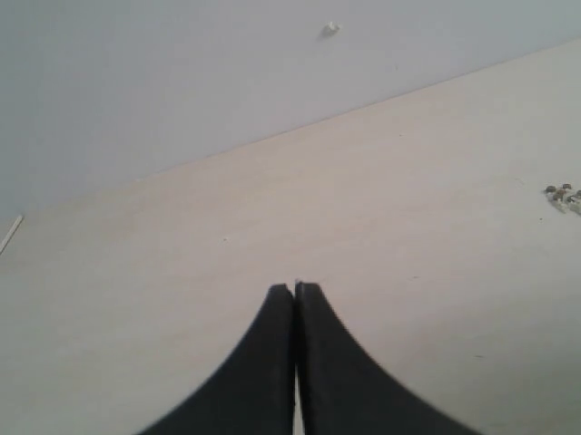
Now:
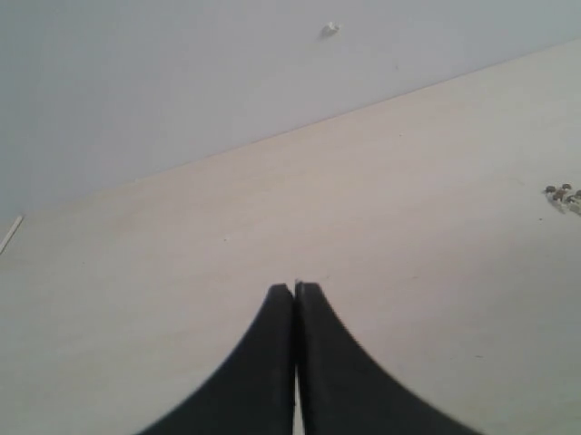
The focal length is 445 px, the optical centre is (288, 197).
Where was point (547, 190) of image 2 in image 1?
[548, 190]
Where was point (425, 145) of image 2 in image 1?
[425, 145]
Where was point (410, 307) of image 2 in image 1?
[410, 308]
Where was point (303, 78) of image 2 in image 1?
[303, 78]
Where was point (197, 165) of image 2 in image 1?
[197, 165]
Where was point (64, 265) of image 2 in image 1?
[63, 266]
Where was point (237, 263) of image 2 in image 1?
[236, 263]
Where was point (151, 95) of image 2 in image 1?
[150, 95]
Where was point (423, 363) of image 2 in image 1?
[422, 365]
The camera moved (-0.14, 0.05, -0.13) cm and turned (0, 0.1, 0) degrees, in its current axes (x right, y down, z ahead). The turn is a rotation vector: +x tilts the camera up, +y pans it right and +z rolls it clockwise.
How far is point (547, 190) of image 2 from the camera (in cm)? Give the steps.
Match in image 1: (548, 190)
Lens distortion: small
Corrected for the turn = (548, 190) rotated by (0, -0.1, 0) degrees = (547, 190)
Parallax in x = 547 - 547 = 0 px, too small to triangulate
Depth: about 42.1 cm
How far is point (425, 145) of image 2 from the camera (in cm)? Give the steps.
Match in image 1: (425, 145)
Lens distortion: small
Corrected for the turn = (425, 145) rotated by (0, -0.1, 0) degrees = (424, 145)
Parallax in x = 424 - 425 = -1 px, too small to triangulate
Depth: about 54.5 cm
